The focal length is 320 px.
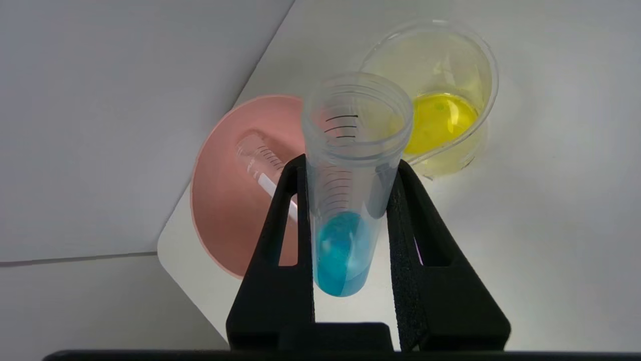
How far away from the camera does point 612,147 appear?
23.4cm

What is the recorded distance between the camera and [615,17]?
0.244 metres

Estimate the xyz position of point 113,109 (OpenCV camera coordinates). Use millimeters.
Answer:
(-173, -58, 272)

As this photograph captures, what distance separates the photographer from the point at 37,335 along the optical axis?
0.335m

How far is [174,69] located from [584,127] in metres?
0.344

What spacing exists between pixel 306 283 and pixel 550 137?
0.856 feet

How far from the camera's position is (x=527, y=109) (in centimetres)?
26.0

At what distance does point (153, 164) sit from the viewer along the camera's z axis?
0.335 m

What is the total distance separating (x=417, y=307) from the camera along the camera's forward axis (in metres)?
0.072

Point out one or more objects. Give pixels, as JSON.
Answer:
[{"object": "empty clear tube", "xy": [260, 168]}]

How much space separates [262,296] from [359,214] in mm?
51

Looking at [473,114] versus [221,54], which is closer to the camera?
[473,114]

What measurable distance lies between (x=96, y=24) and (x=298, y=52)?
18.6 cm

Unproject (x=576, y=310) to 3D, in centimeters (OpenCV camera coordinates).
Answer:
(18.6, 9.5, 23.0)

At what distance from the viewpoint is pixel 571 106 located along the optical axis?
0.248 meters

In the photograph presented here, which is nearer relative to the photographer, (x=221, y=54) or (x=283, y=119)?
(x=283, y=119)

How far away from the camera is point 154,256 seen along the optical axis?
411mm

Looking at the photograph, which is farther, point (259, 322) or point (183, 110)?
point (183, 110)
